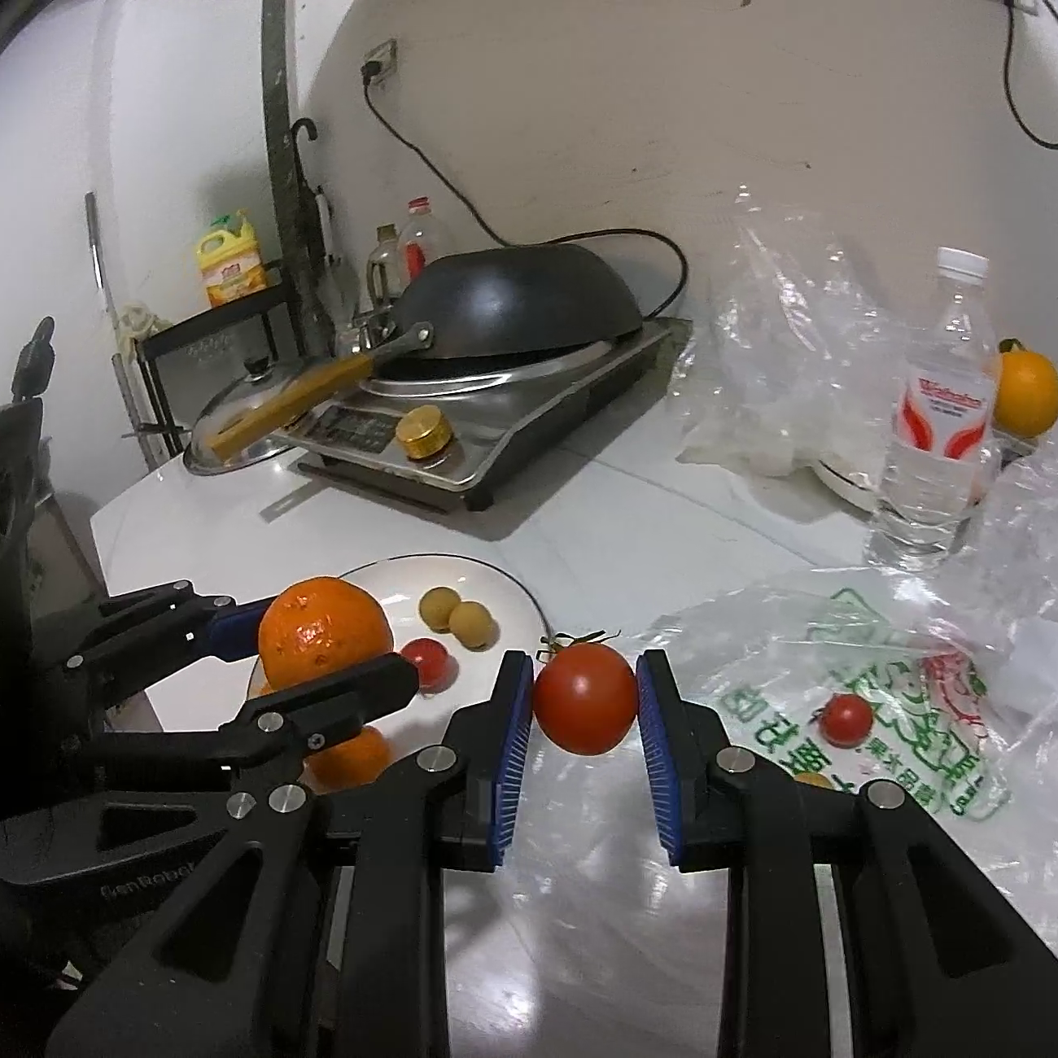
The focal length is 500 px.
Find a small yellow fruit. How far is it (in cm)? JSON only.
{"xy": [438, 604], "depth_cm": 28.3}
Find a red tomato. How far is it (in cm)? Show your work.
Pixel: (583, 699)
Opposite edges: (549, 662), (624, 736)
Apparent size = sqrt((624 - 549)^2 + (736 - 662)^2) = 105 px
Physical size: about 2.5 cm
Distance from the camera = focal length * physical size / apparent size = 500 * 2.5 / 105 = 11.9 cm
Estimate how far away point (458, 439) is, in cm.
35.8
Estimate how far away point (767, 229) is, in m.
0.268
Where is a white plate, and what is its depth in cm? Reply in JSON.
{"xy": [397, 582], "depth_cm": 31.1}
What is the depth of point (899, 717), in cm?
21.8
